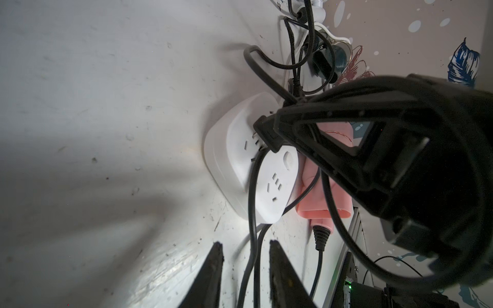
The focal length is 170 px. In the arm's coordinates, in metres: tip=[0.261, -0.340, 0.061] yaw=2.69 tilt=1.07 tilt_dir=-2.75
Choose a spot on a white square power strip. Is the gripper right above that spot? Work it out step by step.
White square power strip: pixel (233, 143)
Spot straight below the gripper: (194, 236)
Error right in the picture ~ 0.005 m
Error up in the picture ~ 0.060 m
Picture right, in the arm's axes = (cos(yaw), sin(yaw)) = (cos(2.69), sin(2.69)) = (-0.900, 0.436)
Picture up, in the arm's axes = (-sin(yaw), cos(yaw)) = (-0.436, -0.900)
Move = error right * picture right + error up * picture up = 0.005 * (-0.900, 0.436) + 0.060 * (-0.436, -0.900) = (-0.031, -0.052) m
Target = tip + move = (0.261, -0.340) + (-0.031, -0.052) = (0.230, -0.392) m
Distance to move = sqrt((-0.031)**2 + (-0.052)**2) = 0.061 m
Lined up (within 0.02 m)? 0.061 >= 0.02, so no
